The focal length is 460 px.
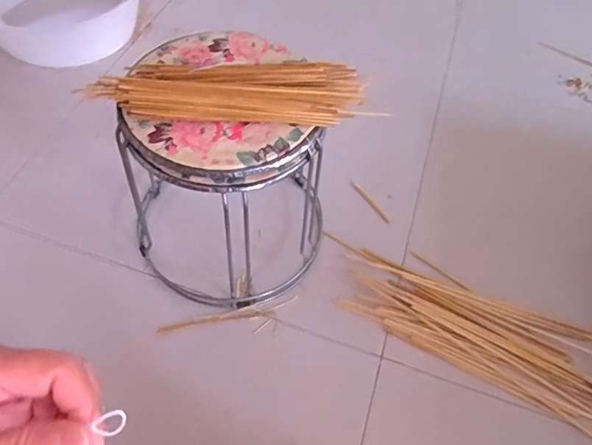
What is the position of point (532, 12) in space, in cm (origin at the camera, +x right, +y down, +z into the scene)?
(74.3, -66.0, 144.5)

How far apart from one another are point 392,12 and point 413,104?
1.169 feet

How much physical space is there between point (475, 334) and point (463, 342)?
1.11 inches

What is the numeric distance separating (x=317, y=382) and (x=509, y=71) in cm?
100.9

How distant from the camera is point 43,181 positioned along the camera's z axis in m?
1.008

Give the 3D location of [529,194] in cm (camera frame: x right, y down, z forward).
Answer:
(54.0, -6.5, 106.3)

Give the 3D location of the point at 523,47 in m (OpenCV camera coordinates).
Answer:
(0.663, -0.509, 1.340)

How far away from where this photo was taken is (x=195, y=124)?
596 mm

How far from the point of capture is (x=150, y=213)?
0.918 m

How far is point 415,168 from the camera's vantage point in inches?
41.59

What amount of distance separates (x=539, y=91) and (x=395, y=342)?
853 millimetres

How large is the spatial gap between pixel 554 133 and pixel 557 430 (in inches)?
28.46

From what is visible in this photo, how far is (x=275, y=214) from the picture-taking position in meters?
0.930

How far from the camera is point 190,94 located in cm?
59.4

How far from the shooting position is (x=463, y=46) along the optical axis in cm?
130.2

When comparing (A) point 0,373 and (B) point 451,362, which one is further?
(B) point 451,362

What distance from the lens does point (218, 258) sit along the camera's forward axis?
842 mm

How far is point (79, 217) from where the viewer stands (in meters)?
1.056

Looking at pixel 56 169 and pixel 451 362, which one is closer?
pixel 451 362

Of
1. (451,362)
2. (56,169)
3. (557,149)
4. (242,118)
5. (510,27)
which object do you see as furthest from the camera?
(510,27)

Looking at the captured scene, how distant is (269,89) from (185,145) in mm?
133

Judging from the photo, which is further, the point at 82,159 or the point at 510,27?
the point at 510,27

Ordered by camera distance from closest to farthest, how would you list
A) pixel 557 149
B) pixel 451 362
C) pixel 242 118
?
pixel 242 118 → pixel 451 362 → pixel 557 149
